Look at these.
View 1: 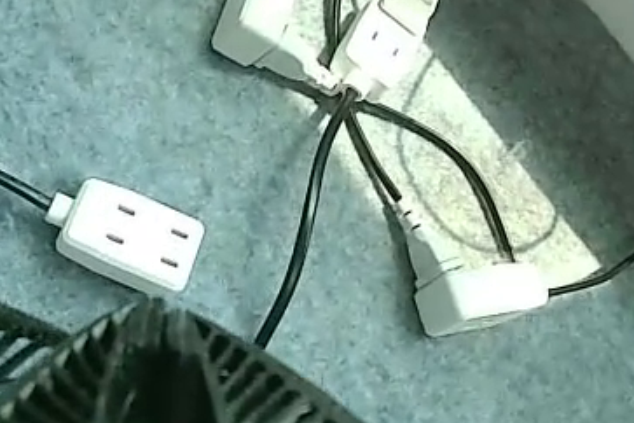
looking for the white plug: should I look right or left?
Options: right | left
left
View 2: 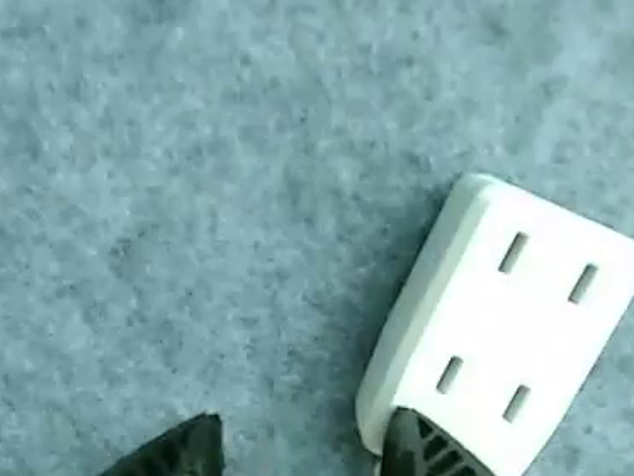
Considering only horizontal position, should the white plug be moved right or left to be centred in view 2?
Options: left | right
left
